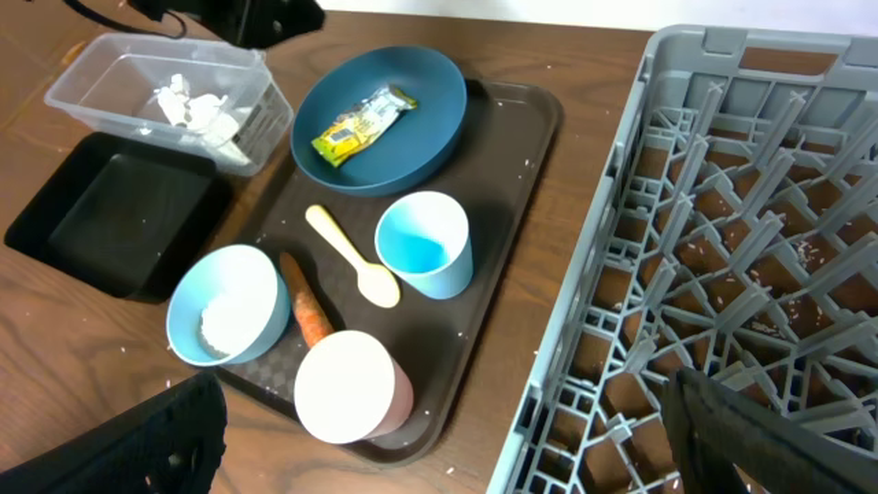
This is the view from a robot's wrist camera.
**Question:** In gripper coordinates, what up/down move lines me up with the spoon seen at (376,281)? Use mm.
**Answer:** The TCP, moving up or down in gripper coordinates to center on the spoon seen at (376,281), needs to go 142 mm down.

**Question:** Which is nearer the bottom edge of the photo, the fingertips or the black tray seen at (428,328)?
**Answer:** The fingertips are nearer the bottom of the photo than the black tray seen at (428,328).

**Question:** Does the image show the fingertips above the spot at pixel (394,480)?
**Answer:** Yes.

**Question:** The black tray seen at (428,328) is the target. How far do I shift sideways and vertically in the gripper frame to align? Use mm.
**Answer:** It's 7 mm left and 167 mm down in the gripper's frame.

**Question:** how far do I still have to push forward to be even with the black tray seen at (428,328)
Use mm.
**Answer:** Roughly 266 mm ahead of the tips.

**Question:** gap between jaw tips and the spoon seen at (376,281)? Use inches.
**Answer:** Roughly 13.5 in.

